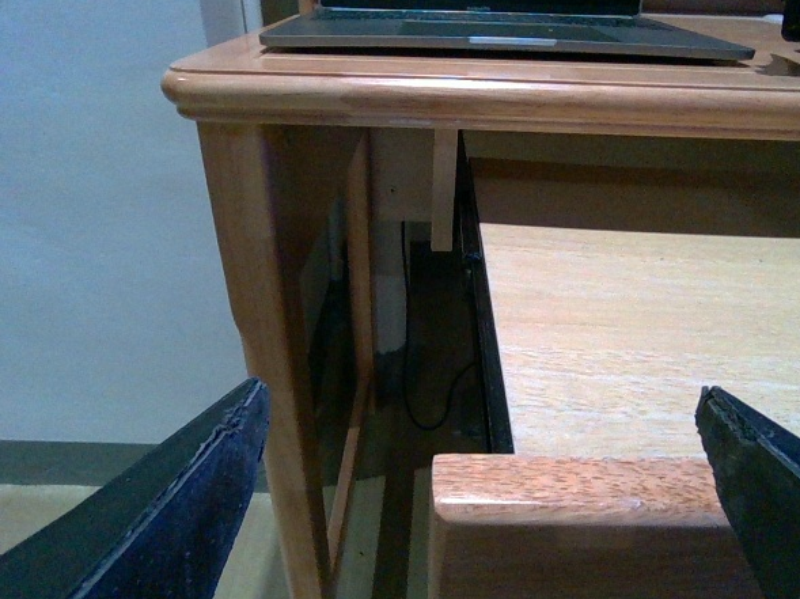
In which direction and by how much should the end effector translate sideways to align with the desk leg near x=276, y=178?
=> 10.2 cm left
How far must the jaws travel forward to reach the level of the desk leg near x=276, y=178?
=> 23.5 cm
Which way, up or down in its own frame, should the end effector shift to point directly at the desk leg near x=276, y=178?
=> down
